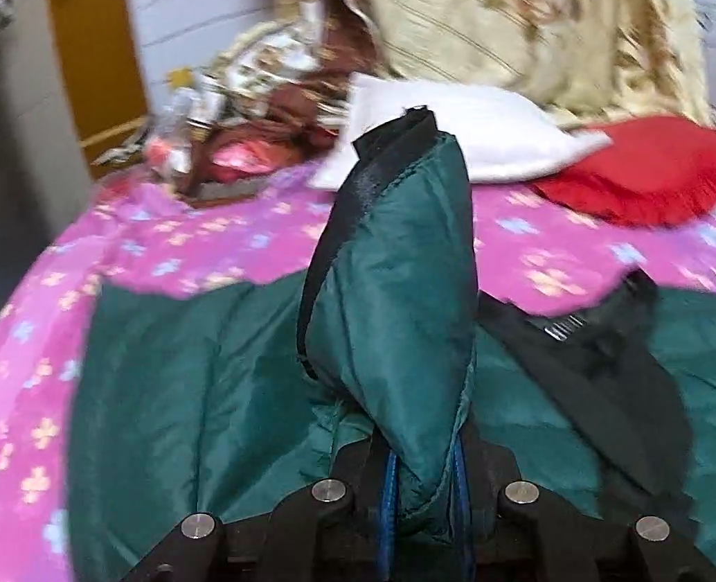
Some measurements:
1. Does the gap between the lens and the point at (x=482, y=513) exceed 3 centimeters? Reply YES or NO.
YES
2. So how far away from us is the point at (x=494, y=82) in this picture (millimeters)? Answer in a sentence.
The distance between the lens and the point at (x=494, y=82) is 792 millimeters.
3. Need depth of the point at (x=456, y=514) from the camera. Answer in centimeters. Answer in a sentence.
The depth of the point at (x=456, y=514) is 7.7 centimeters.
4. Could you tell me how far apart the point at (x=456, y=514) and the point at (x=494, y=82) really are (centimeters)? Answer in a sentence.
The real-world distance between the point at (x=456, y=514) and the point at (x=494, y=82) is approximately 90.5 centimeters.
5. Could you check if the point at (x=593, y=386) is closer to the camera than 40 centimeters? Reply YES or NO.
YES
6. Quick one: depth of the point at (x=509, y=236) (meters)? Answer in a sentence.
The point at (x=509, y=236) lies at roughly 0.465 meters from the camera.
